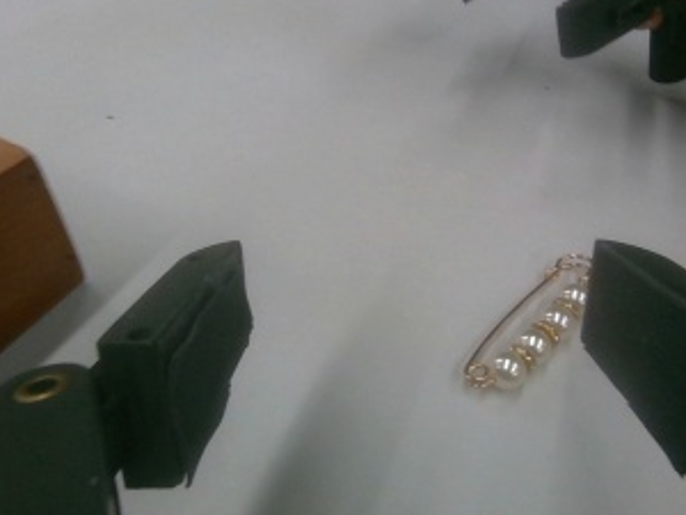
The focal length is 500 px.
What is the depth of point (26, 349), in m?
0.146
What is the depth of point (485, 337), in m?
0.172
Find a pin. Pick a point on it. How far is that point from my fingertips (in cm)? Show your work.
Where the fingertips would meet: at (410, 273), depth ≈ 11.4 cm
Pin: at (531, 337), depth ≈ 17.3 cm
Forward = object depth − fingertip depth = 17.3 − 11.4 = 5.9 cm
Right of the fingertips ≈ 4.7 cm
Down from the fingertips ≈ 2.6 cm
Straight-line distance = √(forward² + right² + down²) = √(5.9² + 4.7² + 2.6²) = 8.0 cm
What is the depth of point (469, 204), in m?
0.217
